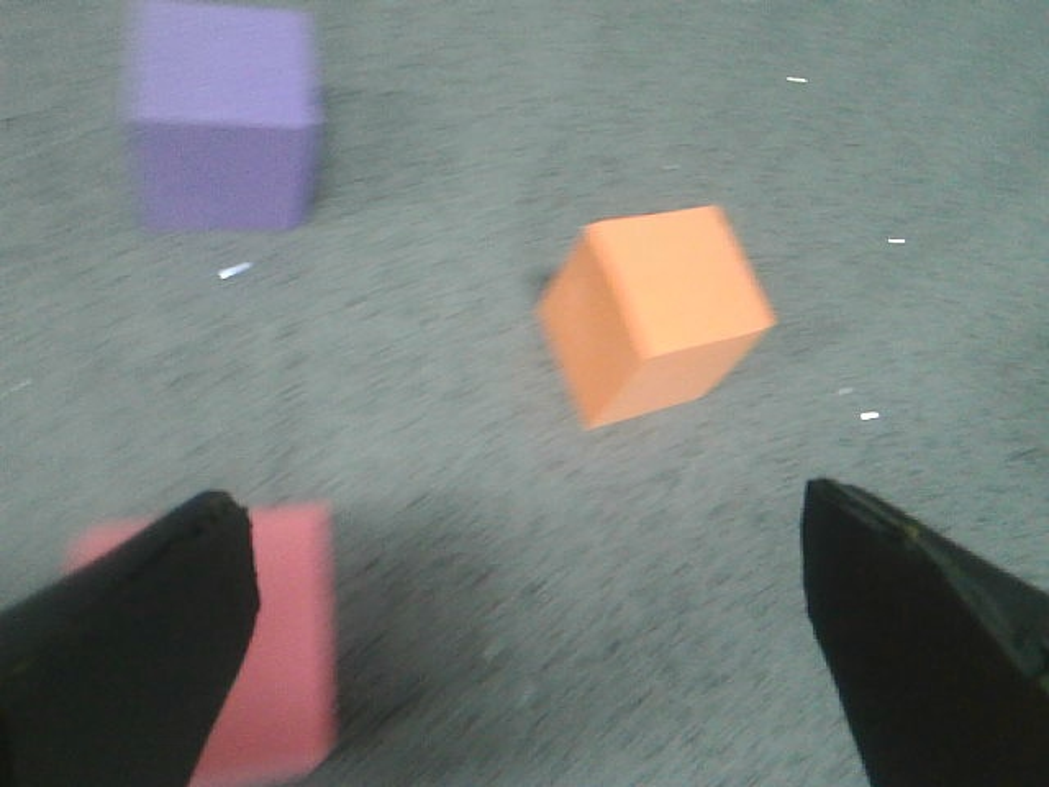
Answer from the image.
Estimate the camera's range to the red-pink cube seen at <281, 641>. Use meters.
about 0.202 m

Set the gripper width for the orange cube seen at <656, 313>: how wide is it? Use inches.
about 3.4 in

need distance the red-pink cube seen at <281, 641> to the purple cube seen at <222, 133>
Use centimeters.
about 17.6 cm

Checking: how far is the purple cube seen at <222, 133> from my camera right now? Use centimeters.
about 28.4 cm

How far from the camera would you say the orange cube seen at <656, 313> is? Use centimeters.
about 29.2 cm

